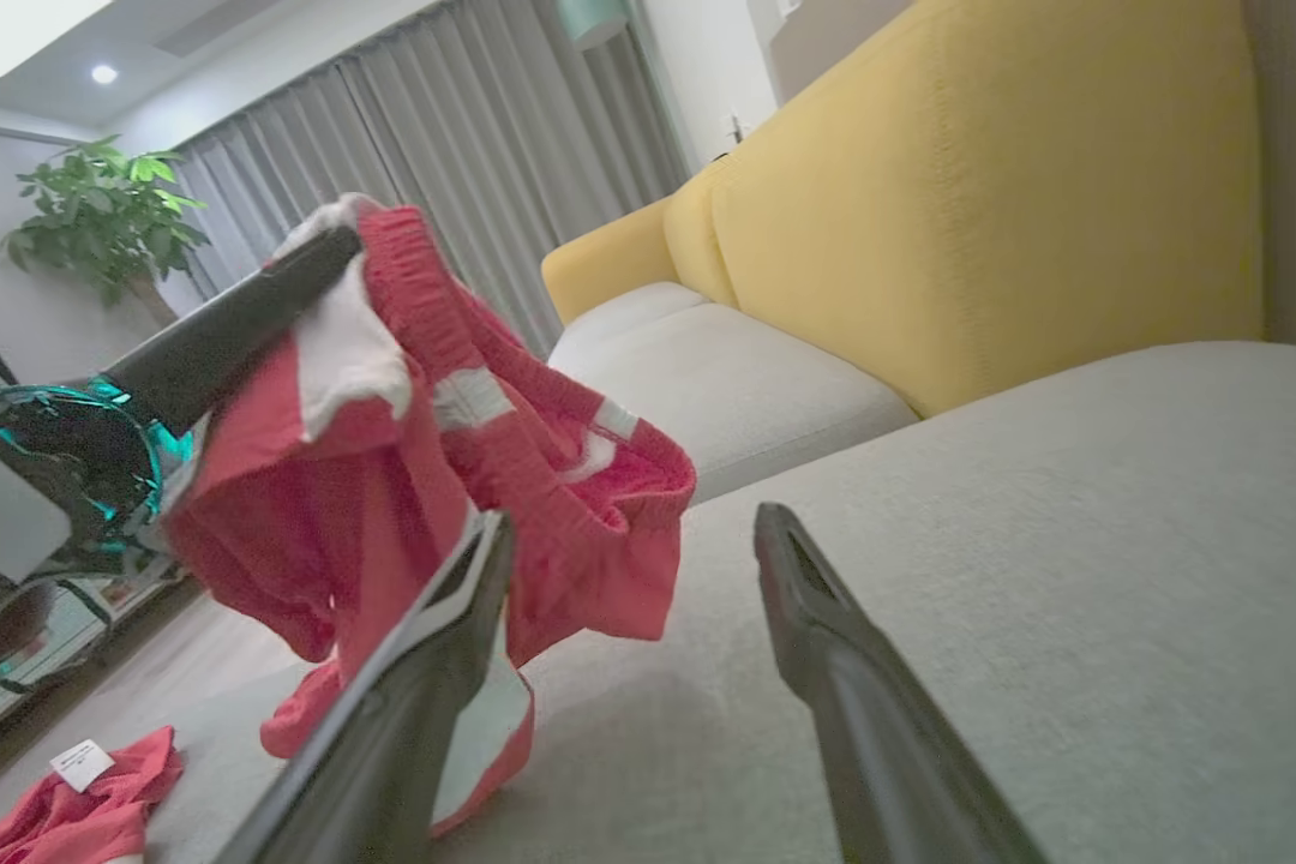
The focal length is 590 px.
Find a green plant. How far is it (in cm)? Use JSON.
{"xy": [102, 199], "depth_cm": 260.4}
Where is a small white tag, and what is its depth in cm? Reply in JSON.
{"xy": [82, 762], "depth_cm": 38.7}
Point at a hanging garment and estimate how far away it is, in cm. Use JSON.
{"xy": [529, 479], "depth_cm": 19.7}
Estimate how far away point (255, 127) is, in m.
3.194
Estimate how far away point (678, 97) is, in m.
2.792
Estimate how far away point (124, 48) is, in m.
2.683
